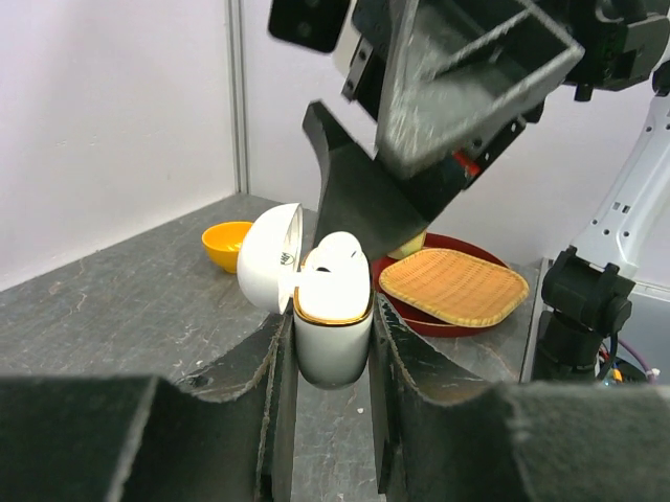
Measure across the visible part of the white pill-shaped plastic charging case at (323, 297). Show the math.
Actual size ≈ 5.3 cm
Endpoints: (262, 214), (367, 358)
Apparent size = √((367 − 262)² + (358 − 214)²) = 178 px
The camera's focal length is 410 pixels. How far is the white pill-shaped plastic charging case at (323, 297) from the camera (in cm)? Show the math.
Depth = focal length × actual size / apparent size = 410 × 5.3 / 178 = 12.2 cm
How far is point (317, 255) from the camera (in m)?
0.128
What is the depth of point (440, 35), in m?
0.140
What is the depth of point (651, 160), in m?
0.423
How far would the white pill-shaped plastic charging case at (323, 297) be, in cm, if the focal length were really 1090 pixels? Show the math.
Depth = focal length × actual size / apparent size = 1090 × 5.3 / 178 = 32.5 cm
